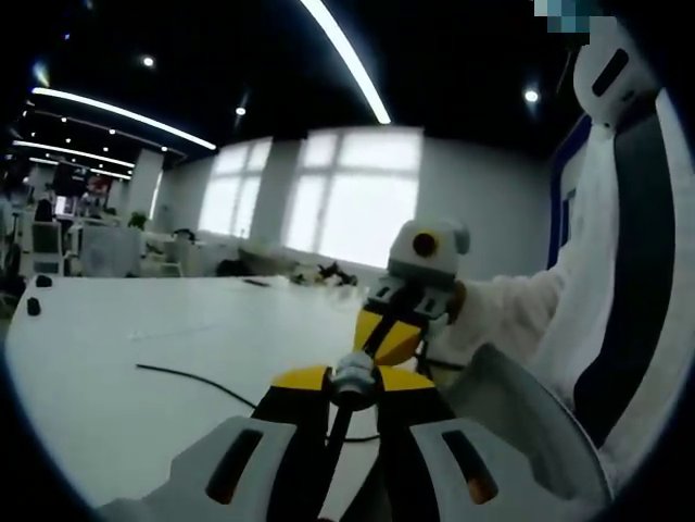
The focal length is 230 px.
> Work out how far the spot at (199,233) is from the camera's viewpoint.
Somewhere near 3.76 m.
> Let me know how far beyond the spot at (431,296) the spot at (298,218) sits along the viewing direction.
Estimated 2.76 m.
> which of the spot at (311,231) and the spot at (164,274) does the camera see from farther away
It would be the spot at (311,231).
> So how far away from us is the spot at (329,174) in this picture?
Estimated at 2.82 m.
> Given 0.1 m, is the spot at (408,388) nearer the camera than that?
yes
